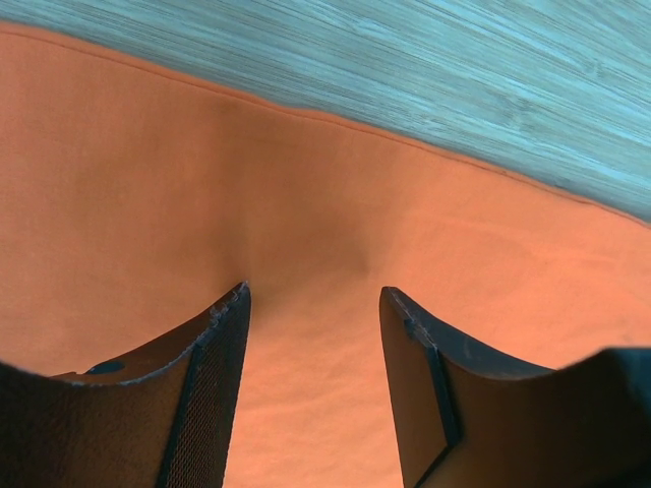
From the camera's viewpoint, is pixel (21, 300) closer in than pixel (446, 462)?
no

From the camera's viewpoint, is pixel (255, 105) closer in than pixel (541, 280)?
yes

From the camera, how far is pixel (274, 223) in cm? Number only.
14.4

How far is pixel (228, 292) from where the picture was taken in cm? Number only.
14.1

depth from camera for pixel (368, 90)
Measure in cm. Number only.
13.5

